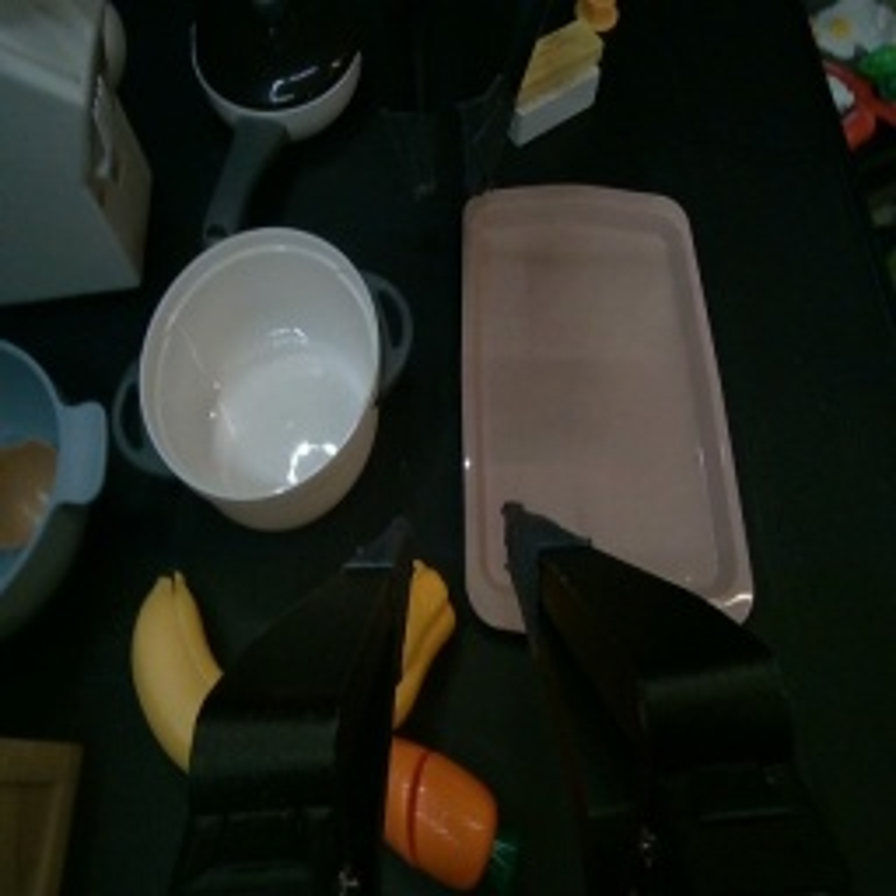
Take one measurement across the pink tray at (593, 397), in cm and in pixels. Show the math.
Physical span ~ 15.3 cm
Opposite edges: (465, 409), (720, 401)
Apparent span = sqrt((720 - 465)**2 + (409 - 401)**2) = 255 px
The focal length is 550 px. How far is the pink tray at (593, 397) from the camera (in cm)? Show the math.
Depth = focal length * physical span / apparent span = 550 * 15.3 / 255 = 33.0 cm
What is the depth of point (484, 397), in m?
0.329
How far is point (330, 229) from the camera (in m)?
0.368
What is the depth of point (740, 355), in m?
0.347
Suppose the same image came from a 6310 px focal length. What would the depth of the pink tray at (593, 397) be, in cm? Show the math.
Depth = focal length * physical span / apparent span = 6310 * 15.3 / 255 = 378.6 cm
